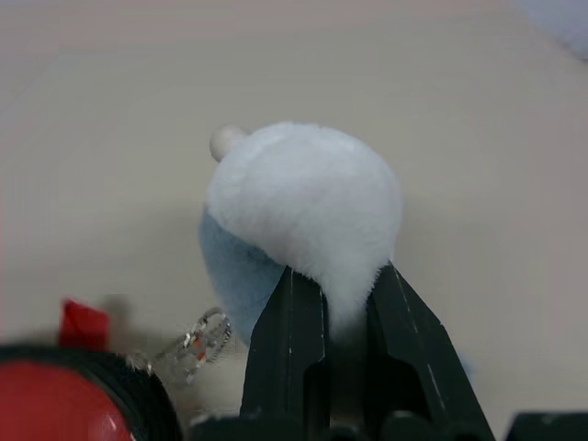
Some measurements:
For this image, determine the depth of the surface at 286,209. roughly 2.8 inches
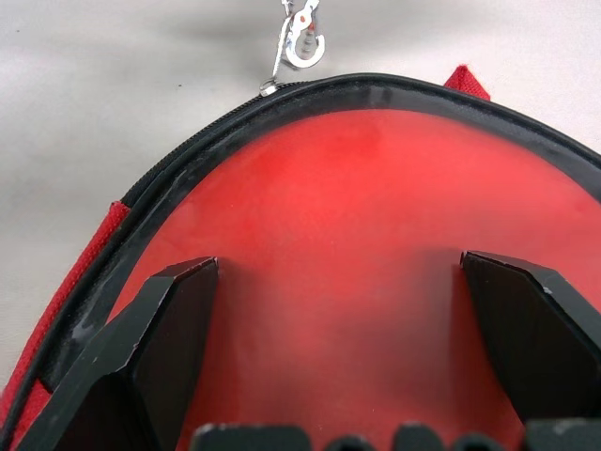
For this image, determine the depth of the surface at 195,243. roughly 4.2 inches
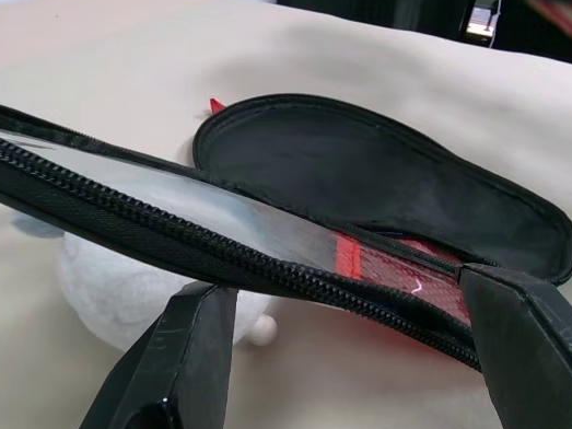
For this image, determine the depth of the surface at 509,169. roughly 12.8 inches
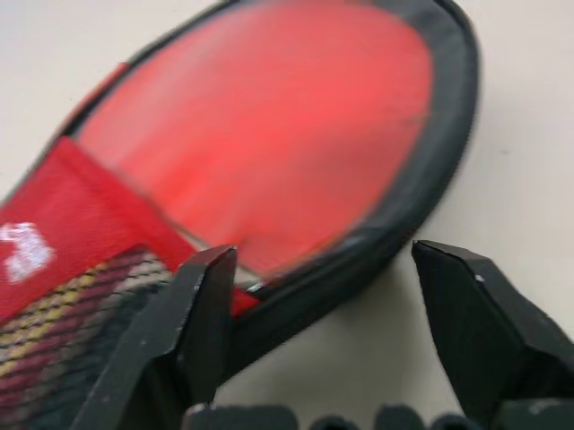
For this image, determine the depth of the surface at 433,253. roughly 3.5 inches
